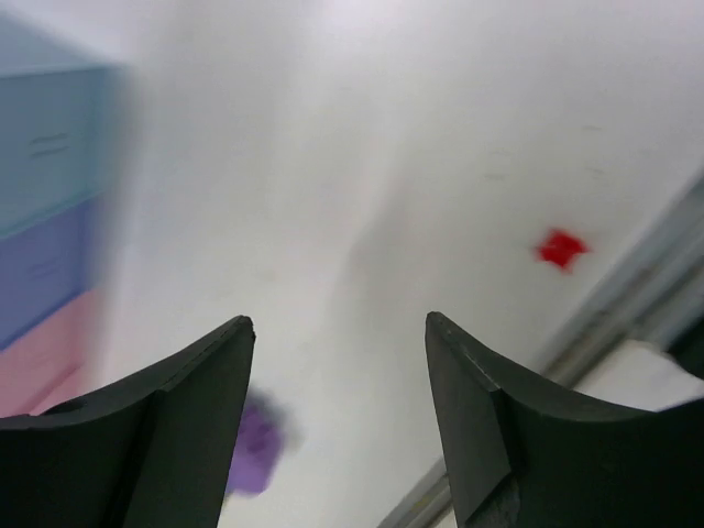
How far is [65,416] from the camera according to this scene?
68 millimetres

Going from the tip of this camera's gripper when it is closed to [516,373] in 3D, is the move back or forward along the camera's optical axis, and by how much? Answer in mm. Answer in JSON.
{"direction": "back", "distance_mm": 58}

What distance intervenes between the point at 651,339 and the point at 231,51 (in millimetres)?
245

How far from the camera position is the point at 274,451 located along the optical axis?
288mm

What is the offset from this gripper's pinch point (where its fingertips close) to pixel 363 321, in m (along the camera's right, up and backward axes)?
(0.011, -0.012, -0.098)

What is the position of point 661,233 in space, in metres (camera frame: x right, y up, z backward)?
(0.140, 0.015, -0.196)

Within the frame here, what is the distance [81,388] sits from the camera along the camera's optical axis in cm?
32.9

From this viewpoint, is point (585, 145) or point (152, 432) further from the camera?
point (585, 145)

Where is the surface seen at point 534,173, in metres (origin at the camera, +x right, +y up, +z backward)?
(0.079, 0.041, -0.190)

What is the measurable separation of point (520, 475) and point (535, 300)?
0.168m

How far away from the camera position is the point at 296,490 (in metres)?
0.337

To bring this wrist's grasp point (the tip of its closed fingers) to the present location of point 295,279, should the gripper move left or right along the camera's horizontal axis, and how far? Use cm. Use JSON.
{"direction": "left", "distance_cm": 2.7}

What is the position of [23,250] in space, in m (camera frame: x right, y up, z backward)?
(-0.168, 0.009, -0.218)

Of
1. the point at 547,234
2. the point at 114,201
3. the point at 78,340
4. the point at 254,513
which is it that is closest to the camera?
the point at 547,234

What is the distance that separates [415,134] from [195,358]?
0.448ft

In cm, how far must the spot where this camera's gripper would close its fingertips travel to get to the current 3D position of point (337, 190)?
8.5

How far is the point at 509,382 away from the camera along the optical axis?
8.6 cm

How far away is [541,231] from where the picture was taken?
202mm

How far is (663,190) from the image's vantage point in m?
0.183

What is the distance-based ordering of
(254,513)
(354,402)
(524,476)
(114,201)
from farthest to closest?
(254,513)
(354,402)
(114,201)
(524,476)

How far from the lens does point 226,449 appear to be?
11.8 cm

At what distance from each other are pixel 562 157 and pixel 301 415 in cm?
22.2

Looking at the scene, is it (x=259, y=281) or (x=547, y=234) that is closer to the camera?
(x=547, y=234)

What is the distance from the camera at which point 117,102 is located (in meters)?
0.212

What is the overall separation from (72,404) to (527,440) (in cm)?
7.8

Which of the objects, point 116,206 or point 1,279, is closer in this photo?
point 1,279
